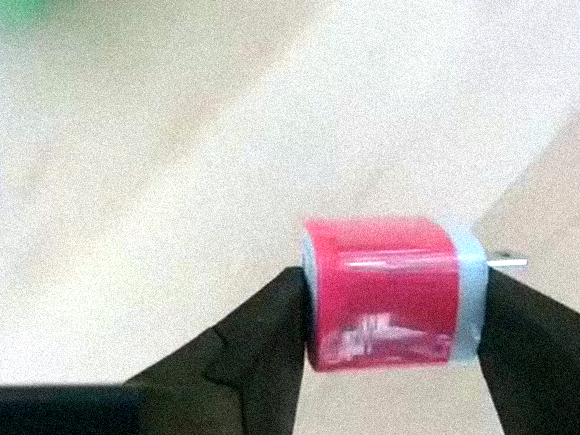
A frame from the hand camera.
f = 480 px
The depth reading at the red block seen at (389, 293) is 4 inches.
